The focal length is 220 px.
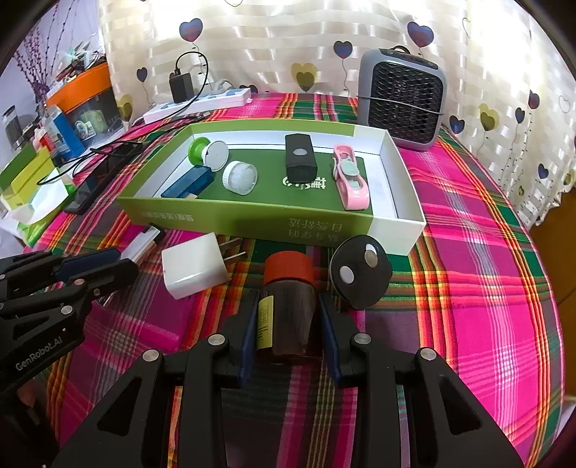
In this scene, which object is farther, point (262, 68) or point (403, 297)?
point (262, 68)

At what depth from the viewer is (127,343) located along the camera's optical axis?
10.9cm

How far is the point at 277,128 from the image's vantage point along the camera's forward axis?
23.0 centimetres

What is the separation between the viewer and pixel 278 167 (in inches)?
8.48

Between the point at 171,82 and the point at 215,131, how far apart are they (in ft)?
0.934

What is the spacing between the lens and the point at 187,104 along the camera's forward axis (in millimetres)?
367

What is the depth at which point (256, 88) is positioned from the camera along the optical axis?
436mm

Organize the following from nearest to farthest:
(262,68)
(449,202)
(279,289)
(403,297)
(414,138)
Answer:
(279,289) < (403,297) < (449,202) < (414,138) < (262,68)

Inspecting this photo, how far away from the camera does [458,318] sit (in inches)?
4.39

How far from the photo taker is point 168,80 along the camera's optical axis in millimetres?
409

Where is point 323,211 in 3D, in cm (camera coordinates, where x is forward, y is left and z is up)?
(12.7, -2.1, 1.7)

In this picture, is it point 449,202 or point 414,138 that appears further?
point 414,138

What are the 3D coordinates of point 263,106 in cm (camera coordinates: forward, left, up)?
(37.0, 4.4, 26.0)

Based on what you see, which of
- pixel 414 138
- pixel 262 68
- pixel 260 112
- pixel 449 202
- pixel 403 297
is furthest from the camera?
pixel 262 68

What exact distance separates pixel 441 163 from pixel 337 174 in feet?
0.593

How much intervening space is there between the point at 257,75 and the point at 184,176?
0.395 m

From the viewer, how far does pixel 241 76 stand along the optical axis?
41.2 centimetres

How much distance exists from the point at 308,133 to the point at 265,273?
0.182m

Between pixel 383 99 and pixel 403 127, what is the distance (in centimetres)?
4.4

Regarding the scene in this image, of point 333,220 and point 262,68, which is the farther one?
point 262,68

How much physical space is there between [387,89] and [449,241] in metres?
0.187

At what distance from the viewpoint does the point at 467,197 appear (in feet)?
0.626

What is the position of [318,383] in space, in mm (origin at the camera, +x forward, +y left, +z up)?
(99, -17, -75)
